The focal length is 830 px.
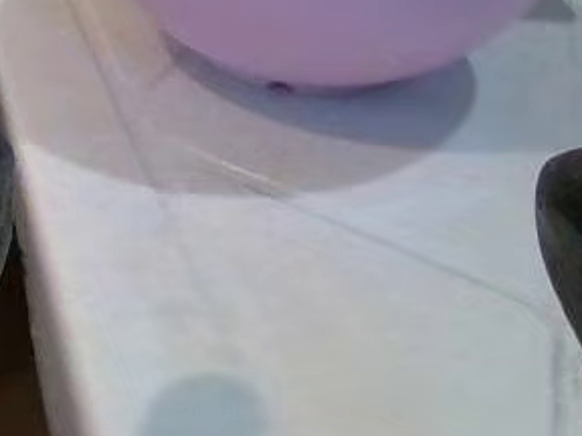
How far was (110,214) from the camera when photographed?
183 mm

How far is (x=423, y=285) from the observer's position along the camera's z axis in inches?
7.06

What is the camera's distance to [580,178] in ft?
0.32

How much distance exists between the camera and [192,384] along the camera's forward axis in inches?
5.99

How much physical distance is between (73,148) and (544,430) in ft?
0.40

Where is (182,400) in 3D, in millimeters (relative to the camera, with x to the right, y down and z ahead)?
(-19, 32, 149)

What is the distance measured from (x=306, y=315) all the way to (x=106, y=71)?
0.10 meters

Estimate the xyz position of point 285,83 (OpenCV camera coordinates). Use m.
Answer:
(-0.001, -0.036, 0.217)

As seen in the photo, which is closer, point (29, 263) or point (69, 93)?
point (29, 263)

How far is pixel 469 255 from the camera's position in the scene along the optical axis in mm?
188

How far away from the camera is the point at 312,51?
194mm

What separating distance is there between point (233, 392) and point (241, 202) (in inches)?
2.07

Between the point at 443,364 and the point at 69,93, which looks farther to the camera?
the point at 69,93

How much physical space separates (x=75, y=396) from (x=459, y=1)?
0.12 meters

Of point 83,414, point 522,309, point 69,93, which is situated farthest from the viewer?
point 69,93

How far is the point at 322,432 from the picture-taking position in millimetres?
148

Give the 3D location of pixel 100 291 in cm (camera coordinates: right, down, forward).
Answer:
(-3.8, 1.5, 16.6)

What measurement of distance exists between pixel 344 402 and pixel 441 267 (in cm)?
4.4

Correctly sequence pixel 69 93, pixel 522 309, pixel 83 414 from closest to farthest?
pixel 83 414
pixel 522 309
pixel 69 93

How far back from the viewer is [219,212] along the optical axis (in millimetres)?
188

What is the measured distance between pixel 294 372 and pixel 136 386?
29mm

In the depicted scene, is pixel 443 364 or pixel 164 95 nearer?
pixel 443 364

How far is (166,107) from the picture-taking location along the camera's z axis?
8.57 inches
